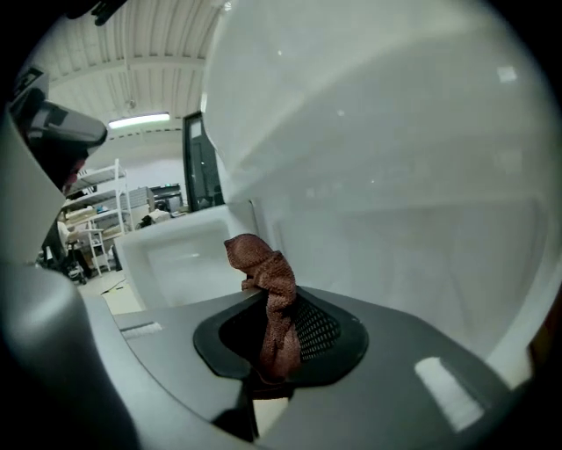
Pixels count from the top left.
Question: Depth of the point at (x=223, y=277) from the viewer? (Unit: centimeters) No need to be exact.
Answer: 21

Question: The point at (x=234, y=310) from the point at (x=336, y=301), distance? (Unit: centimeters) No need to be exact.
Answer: 6

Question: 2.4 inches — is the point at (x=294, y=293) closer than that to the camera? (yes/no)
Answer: No

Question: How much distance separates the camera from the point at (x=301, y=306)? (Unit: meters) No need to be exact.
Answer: 0.08

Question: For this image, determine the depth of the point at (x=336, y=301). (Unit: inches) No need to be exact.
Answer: 3

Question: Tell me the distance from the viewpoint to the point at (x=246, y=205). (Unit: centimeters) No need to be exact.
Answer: 16

